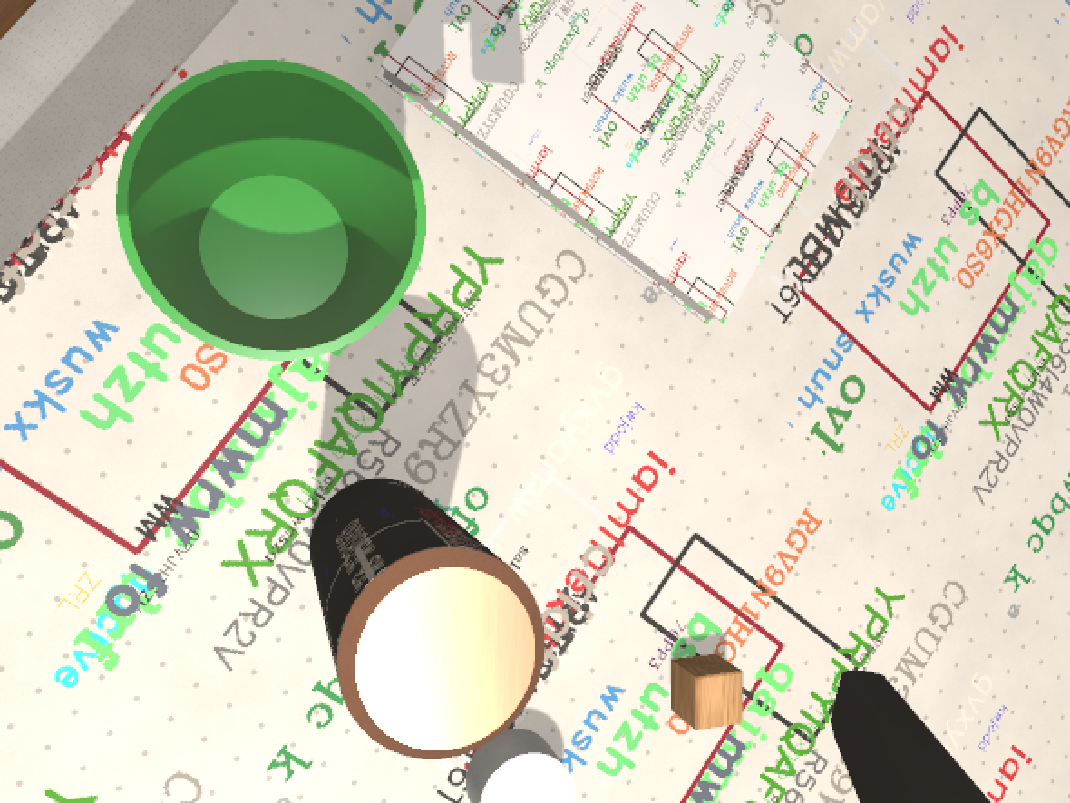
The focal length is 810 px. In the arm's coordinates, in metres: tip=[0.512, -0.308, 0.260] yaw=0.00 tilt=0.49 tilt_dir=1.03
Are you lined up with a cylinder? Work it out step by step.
Cylinder: at (519, 774)
Spot straight below the gripper: (305, 460)
Offset right in the image ≈ 0.081 m
Offset up in the image ≈ -0.124 m
Image right, in the arm's axes = (cos(yaw), sin(yaw)) = (cos(0.00), sin(0.00)) = (1.000, 0.000)
Image up, in the arm's axes = (-sin(yaw), cos(yaw)) = (0.000, 1.000)
Move = offset right · image right + offset up · image up = 0.081 · (1.000, 0.000) + (-0.124) · (0.000, 1.000) = (0.081, -0.124) m
Goal = tip + move = (0.512, -0.308) + (0.081, -0.124) = (0.593, -0.432) m
Distance to move = √(0.081² + (-0.124)²) = 0.148 m
Lined up (within 0.02 m)? 0.148 ≥ 0.02, so no
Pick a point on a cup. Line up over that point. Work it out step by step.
Cup: at (271, 209)
Spot straight below the gripper: (305, 460)
Offset right in the image ≈ -0.013 m
Offset up in the image ≈ 0.098 m
Image right, in the arm's axes = (cos(yaw), sin(yaw)) = (cos(0.00), sin(0.00)) = (1.000, 0.000)
Image up, in the arm's axes = (-sin(yaw), cos(yaw)) = (0.000, 1.000)
Move = offset right · image right + offset up · image up = -0.013 · (1.000, 0.000) + 0.098 · (0.000, 1.000) = (-0.013, 0.098) m
Goal = tip + move = (0.512, -0.308) + (-0.013, 0.098) = (0.499, -0.210) m
Distance to move = √((-0.013)² + 0.098²) = 0.099 m
Lined up before moving (within 0.02 m)? 0.099 ≥ 0.02, so no
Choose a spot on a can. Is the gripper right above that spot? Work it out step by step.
Can: at (421, 622)
Spot straight below the gripper: (305, 460)
Offset right in the image ≈ 0.021 m
Offset up in the image ≈ -0.024 m
Image right, in the arm's axes = (cos(yaw), sin(yaw)) = (cos(0.00), sin(0.00)) = (1.000, 0.000)
Image up, in the arm's axes = (-sin(yaw), cos(yaw)) = (0.000, 1.000)
Move = offset right · image right + offset up · image up = 0.021 · (1.000, 0.000) + (-0.024) · (0.000, 1.000) = (0.021, -0.024) m
Goal = tip + move = (0.512, -0.308) + (0.021, -0.024) = (0.533, -0.332) m
Distance to move = √(0.021² + (-0.024)²) = 0.032 m
Lined up (within 0.02 m)? 0.032 ≥ 0.02, so no
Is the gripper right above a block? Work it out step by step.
Block: at (706, 691)
Spot straight below the gripper: (305, 460)
Offset right in the image ≈ 0.164 m
Offset up in the image ≈ -0.100 m
Image right, in the arm's axes = (cos(yaw), sin(yaw)) = (cos(0.00), sin(0.00)) = (1.000, 0.000)
Image up, in the arm's axes = (-sin(yaw), cos(yaw)) = (0.000, 1.000)
Move = offset right · image right + offset up · image up = 0.164 · (1.000, 0.000) + (-0.100) · (0.000, 1.000) = (0.164, -0.100) m
Goal = tip + move = (0.512, -0.308) + (0.164, -0.100) = (0.676, -0.408) m
Distance to move = √(0.164² + (-0.100)²) = 0.192 m
Lined up (within 0.02 m)? 0.192 ≥ 0.02, so no
